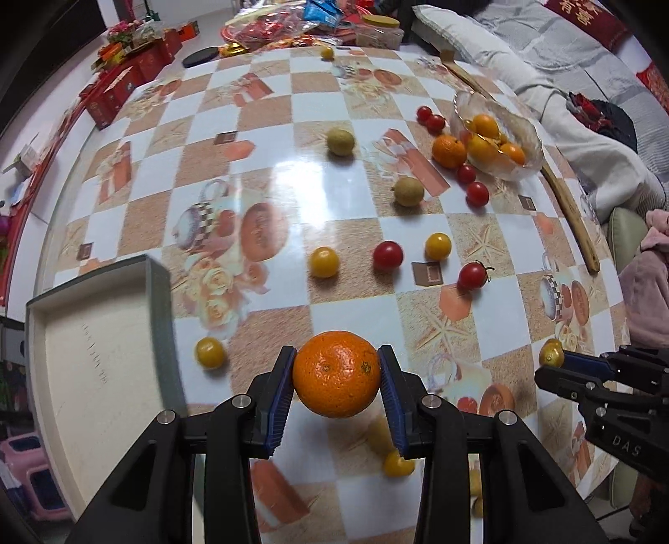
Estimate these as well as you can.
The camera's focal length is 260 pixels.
Depth comparison of the point at (518, 101) and the point at (495, 180): the farther is the point at (518, 101).
The estimated depth of the point at (225, 261) from the camera is 19.0 cm.
The estimated depth of the point at (144, 340) from the camera is 16.2 cm.
Seen from the camera, the point at (417, 430) lies at a depth of 6.4 cm.
The point at (481, 223) sits 21.5 cm from the camera.
